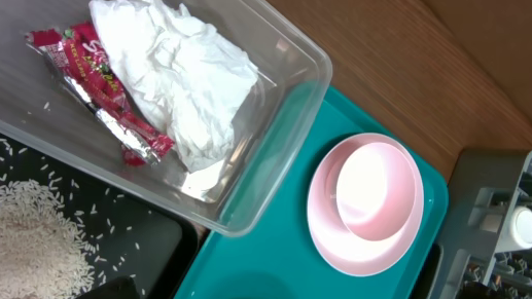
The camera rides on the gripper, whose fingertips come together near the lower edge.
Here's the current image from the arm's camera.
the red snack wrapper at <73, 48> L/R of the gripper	left
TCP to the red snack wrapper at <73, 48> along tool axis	0.220 m
